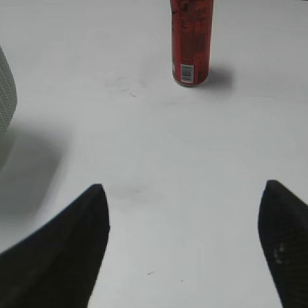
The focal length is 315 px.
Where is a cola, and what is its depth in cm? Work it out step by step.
Position in the image: (191, 42)
Edges: (171, 43), (210, 43)
Size in the image = 210 - 171 = 39 px
True size ≈ 5.2 cm
Distance from the camera = focal length · true size / size in the image = 315 · 5.2 / 39 = 42.0 cm
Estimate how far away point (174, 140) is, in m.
0.411
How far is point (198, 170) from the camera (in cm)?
38.3
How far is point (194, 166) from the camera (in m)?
0.386
